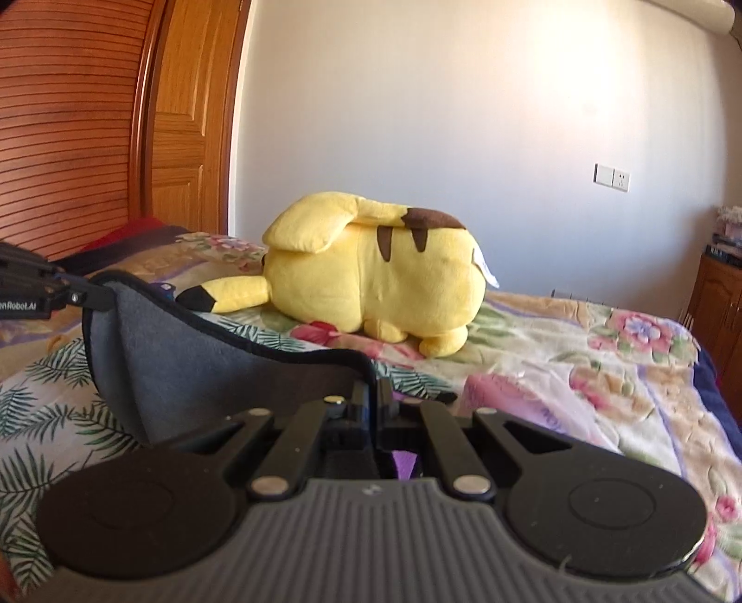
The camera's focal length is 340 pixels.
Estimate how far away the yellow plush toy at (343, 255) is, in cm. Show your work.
Physical span ≈ 20.6 cm
Endpoints: (330, 323), (356, 196)
Span in the image = sqrt((356 - 330)^2 + (323 - 196)^2) = 130 px
Depth = focal length * physical span / span in the image = 340 * 20.6 / 130 = 53.9 cm
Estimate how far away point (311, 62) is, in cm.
134.7
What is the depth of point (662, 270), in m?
1.11
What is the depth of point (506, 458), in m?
0.06
